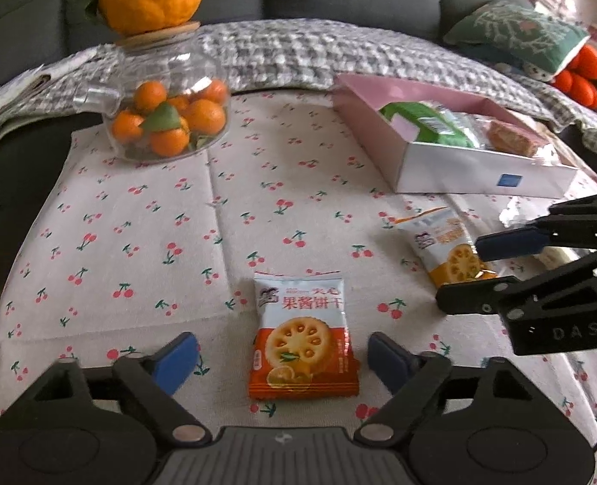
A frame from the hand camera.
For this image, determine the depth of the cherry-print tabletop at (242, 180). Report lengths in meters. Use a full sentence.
The estimated depth of the cherry-print tabletop at (242, 180) from the camera is 0.253 m.
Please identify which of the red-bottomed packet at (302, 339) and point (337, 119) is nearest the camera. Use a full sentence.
Measured from the camera, the closer of the red-bottomed packet at (302, 339) and point (337, 119) is the red-bottomed packet at (302, 339).
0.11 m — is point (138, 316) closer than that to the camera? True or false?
false
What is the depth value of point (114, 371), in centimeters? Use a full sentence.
Looking through the camera, point (114, 371) is about 7.9 cm away.
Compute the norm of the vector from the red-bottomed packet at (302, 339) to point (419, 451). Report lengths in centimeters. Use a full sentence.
The red-bottomed packet at (302, 339) and point (419, 451) are 9.7 cm apart.
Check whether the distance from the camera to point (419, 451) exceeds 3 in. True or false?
false
